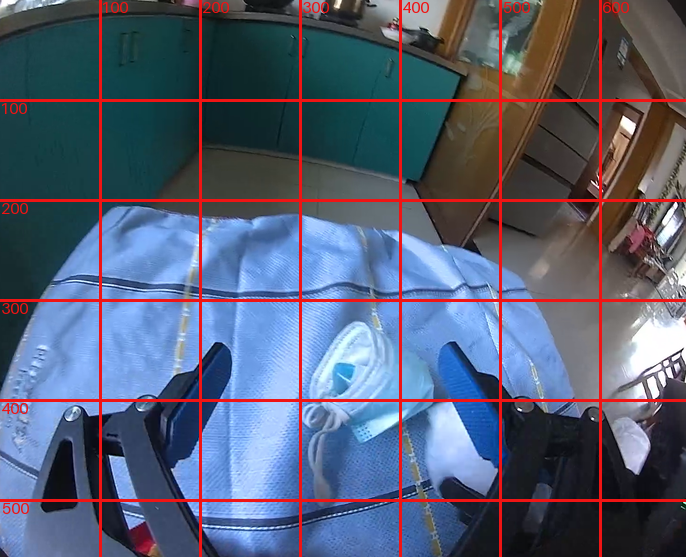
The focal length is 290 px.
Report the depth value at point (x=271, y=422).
152 mm

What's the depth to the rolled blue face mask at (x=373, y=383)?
132 mm

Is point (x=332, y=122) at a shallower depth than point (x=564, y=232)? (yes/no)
Yes

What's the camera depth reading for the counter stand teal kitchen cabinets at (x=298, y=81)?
1139 mm

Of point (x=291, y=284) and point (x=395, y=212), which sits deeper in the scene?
Point (x=395, y=212)

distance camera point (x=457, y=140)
1240 mm

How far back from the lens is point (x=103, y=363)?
138 mm

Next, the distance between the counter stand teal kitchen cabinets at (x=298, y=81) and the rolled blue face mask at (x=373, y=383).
1438 mm

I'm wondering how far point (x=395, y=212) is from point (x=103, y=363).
1362 mm

